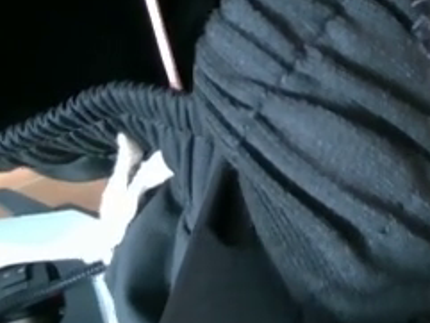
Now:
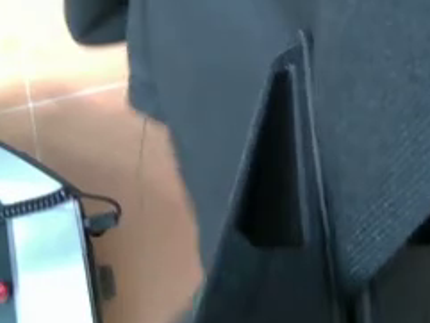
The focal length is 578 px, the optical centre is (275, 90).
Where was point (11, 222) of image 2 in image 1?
[96, 278]
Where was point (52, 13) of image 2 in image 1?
hidden
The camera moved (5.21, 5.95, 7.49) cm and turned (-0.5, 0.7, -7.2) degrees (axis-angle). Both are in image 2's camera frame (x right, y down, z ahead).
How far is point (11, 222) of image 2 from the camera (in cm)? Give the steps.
In image 1: (96, 278)
Lens distortion: small
With the camera's turn undone = (96, 278) rotated by (0.5, -0.7, 7.2) degrees = (67, 249)
Parallax in x = 67 - 11 = 56 px
Pixels from centre = 67 - 275 = -208 px
Depth = (focal length × move right - pixels from centre × move ahead) / parallax = (578 × 5.21 - (-208) × 7.49) / 56 = (3011.38 - (-1557.92)) / 56 = 4569.3 / 56 = 81.6 cm
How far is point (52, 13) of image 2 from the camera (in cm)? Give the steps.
In image 1: hidden, so can't triangulate
Depth by eye ≈ 122.2 cm
